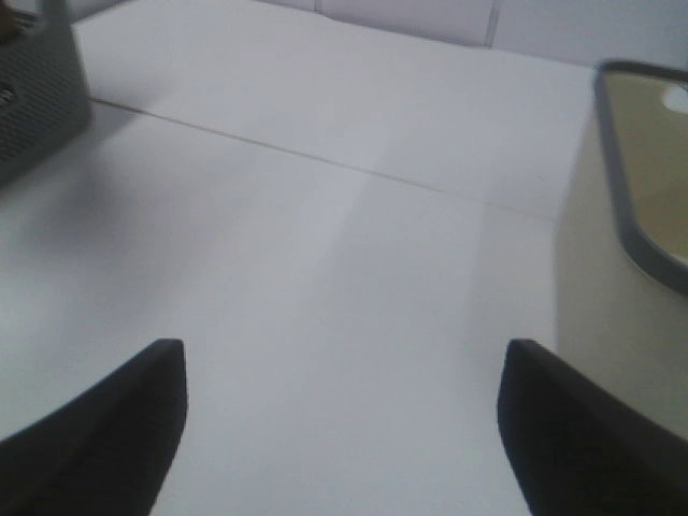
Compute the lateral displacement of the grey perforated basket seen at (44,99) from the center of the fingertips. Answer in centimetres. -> Left 24 cm
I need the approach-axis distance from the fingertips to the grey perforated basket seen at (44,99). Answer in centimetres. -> About 36 cm
